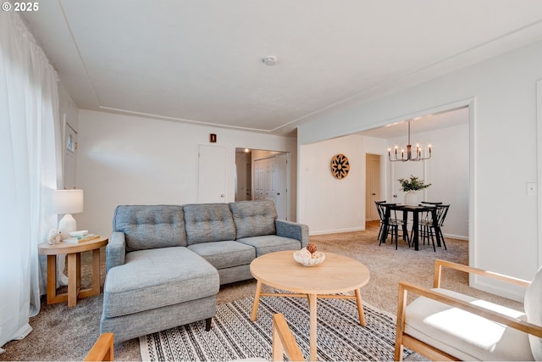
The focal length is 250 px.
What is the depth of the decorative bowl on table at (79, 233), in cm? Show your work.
Edges: (69, 234), (88, 233)
Real size ≈ 19.1 cm
Apparent size = √((88 − 69)² + (234 − 233)²) = 19 px
Depth = focal length × real size / apparent size = 250 × 19.1 / 19 = 251.3 cm
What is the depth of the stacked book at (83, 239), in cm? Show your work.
Edges: (62, 241), (100, 236)
Real size ≈ 38.3 cm
Apparent size = √((100 − 62)² + (241 − 236)²) = 38 px
Depth = focal length × real size / apparent size = 250 × 38.3 / 38 = 252.0 cm
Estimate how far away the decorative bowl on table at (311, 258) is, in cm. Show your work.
Edges: (293, 253), (323, 261)
Real size ≈ 24.3 cm
Apparent size = √((323 − 293)² + (261 − 253)²) = 31 px
Depth = focal length × real size / apparent size = 250 × 24.3 / 31 = 196.0 cm
